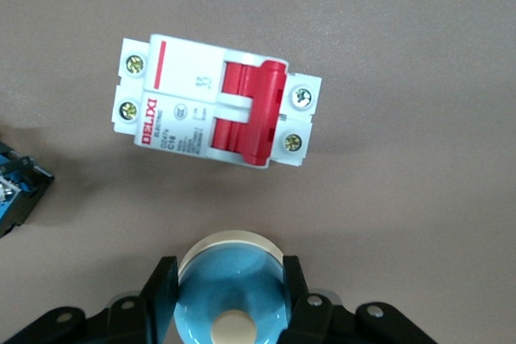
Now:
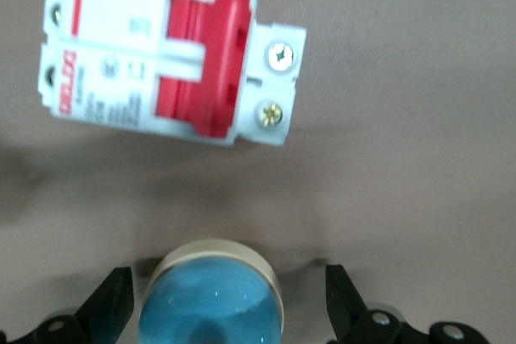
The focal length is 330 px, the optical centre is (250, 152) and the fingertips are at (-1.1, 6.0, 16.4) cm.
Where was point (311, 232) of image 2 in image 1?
[319, 228]
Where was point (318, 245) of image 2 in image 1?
[324, 235]
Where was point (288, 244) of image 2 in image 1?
[299, 237]
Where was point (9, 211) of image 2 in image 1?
[66, 213]
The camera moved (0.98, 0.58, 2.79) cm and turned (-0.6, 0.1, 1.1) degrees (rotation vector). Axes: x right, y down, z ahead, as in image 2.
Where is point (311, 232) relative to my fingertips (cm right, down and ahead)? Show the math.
Same point in image 1: (319, 228)
Lens distortion: small
Without the rotation = (319, 228) rotated by (0.6, -0.1, -1.1) degrees = (320, 223)
Shift in x = 320 - 311 = 9 px, too small to triangulate
Estimated depth ≈ 15.0 cm
Right of the camera = (x - centre x) · depth / focal length = (311 - 250) · 15.0 / 330 = 2.8 cm
Down from the camera = (y - centre y) · depth / focal length = (232 - 152) · 15.0 / 330 = 3.6 cm
Offset = (right, down, depth) - fingertips = (2.8, 3.6, 15.0) - (-1.1, 6.0, 16.4) = (3.9, -2.4, -1.4) cm
Between the fingers? no
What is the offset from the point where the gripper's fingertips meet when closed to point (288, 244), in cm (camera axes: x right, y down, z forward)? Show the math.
Same point in image 1: (299, 237)
Lens distortion: small
Without the rotation = (299, 237) rotated by (0.6, -0.1, -1.1) degrees = (300, 232)
Shift in x = 300 - 288 = 12 px
Pixels from centre = 300 - 250 = 50 px
Depth = (focal length · move right - pixels from centre · move ahead) / shift = (330 · 0.98 - 50 · 2.79) / 12 = (323.4 - 139.5) / 12 = 183.9 / 12 = 15.3 cm
Right of the camera = (x - centre x) · depth / focal length = (288 - 250) · 15.3 / 330 = 1.8 cm
Down from the camera = (y - centre y) · depth / focal length = (244 - 152) · 15.3 / 330 = 4.3 cm
Offset = (right, down, depth) - fingertips = (1.8, 4.3, 15.3) - (-1.1, 6.0, 16.4) = (2.9, -1.7, -1.1) cm
Between the fingers? no
